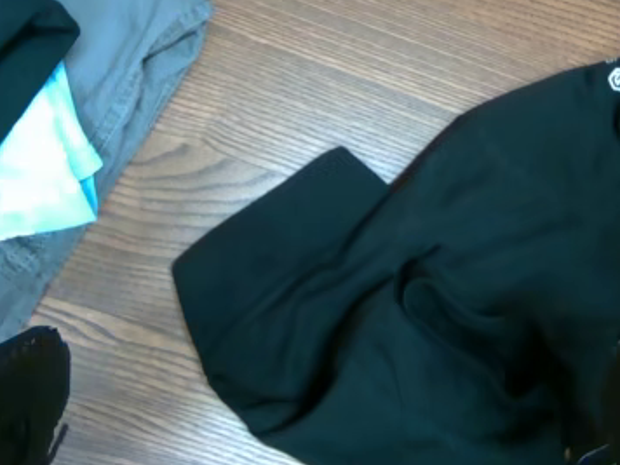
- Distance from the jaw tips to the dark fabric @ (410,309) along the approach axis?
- 23.3 cm
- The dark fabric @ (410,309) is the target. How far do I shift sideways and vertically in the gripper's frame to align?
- right 4.8 cm, down 19.1 cm
